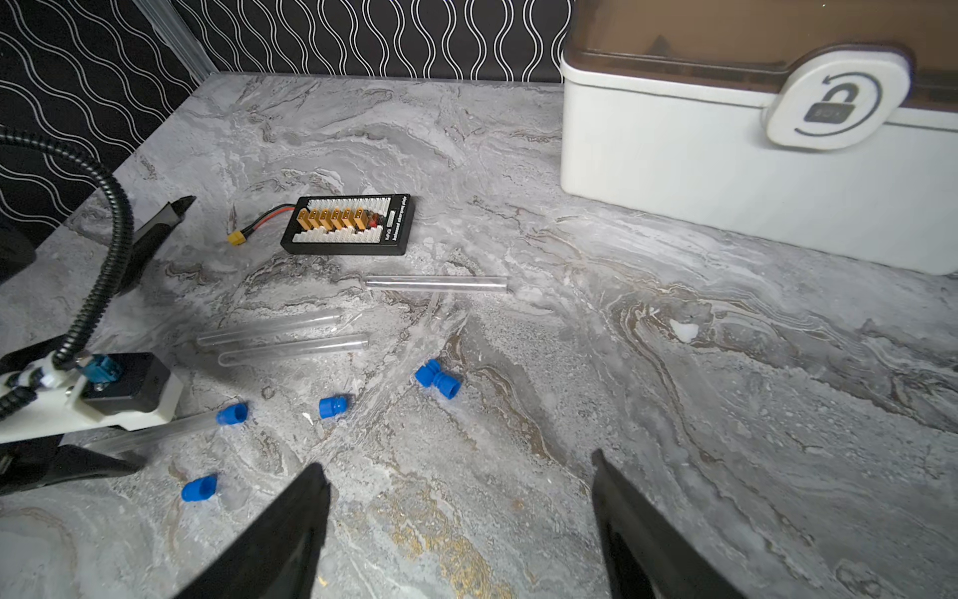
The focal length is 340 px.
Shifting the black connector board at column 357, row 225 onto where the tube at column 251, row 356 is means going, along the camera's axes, 9.3 centimeters left, 12.9 centimeters down and 4.0 centimeters back.
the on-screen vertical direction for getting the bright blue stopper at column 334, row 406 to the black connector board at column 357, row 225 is up
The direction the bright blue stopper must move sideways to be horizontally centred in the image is right.
